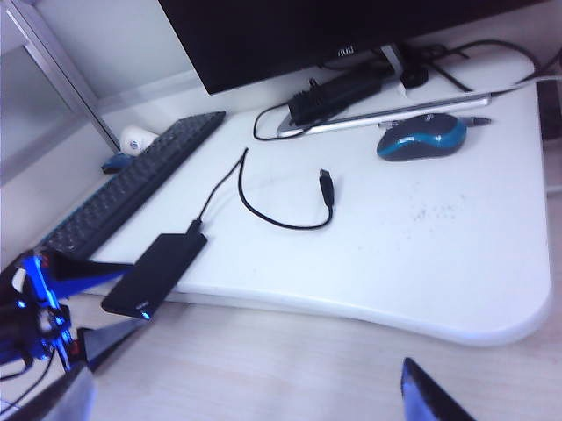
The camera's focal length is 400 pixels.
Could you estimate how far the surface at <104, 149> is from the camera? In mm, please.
Approx. 1032 mm.

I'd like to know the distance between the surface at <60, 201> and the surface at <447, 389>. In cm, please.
Approx. 90.8 cm.

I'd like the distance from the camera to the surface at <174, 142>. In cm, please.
Approx. 77.0 cm.

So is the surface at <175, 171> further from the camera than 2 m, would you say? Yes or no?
No.

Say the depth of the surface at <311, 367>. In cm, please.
Approx. 36.7 cm.

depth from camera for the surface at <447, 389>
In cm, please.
Approx. 30.6 cm.

